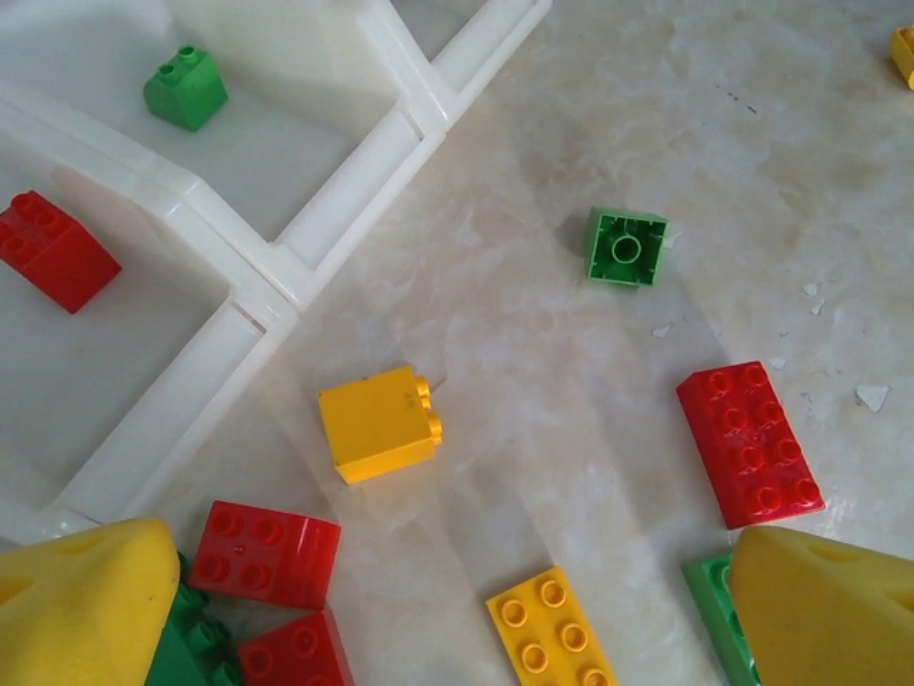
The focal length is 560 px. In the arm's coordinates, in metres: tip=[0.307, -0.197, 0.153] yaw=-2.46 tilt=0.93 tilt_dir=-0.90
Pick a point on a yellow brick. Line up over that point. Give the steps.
Yellow brick: pixel (553, 649)
Where the gripper would land: (446, 598)
Error right in the image ~ 0.038 m
Error up in the image ~ -0.018 m
Image right, in the arm's axes = (cos(yaw), sin(yaw)) = (cos(-2.46), sin(-2.46)) = (-0.777, -0.630)
Image up, in the arm's axes = (-sin(yaw), cos(yaw)) = (0.630, -0.777)
Move = error right * image right + error up * image up = 0.038 * (-0.777, -0.630) + (-0.018) * (0.630, -0.777) = (-0.041, -0.010) m
New position = tip + move = (0.307, -0.197) + (-0.041, -0.010) = (0.266, -0.207) m
Distance to move = sqrt((-0.041)**2 + (-0.010)**2) = 0.042 m
Lined up before moving (within 0.02 m)? 0.042 >= 0.02, so no
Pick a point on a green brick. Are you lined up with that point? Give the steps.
Green brick: pixel (623, 242)
Where the gripper would land: (446, 598)
Error right in the image ~ 0.083 m
Error up in the image ~ 0.154 m
Image right, in the arm's axes = (cos(yaw), sin(yaw)) = (cos(-2.46), sin(-2.46)) = (-0.777, -0.630)
Image up, in the arm's axes = (-sin(yaw), cos(yaw)) = (0.630, -0.777)
Move = error right * image right + error up * image up = 0.083 * (-0.777, -0.630) + 0.154 * (0.630, -0.777) = (0.033, -0.172) m
New position = tip + move = (0.307, -0.197) + (0.033, -0.172) = (0.340, -0.369) m
Distance to move = sqrt(0.033**2 + (-0.172)**2) = 0.175 m
Lined up (within 0.02 m)? 0.175 >= 0.02, so no
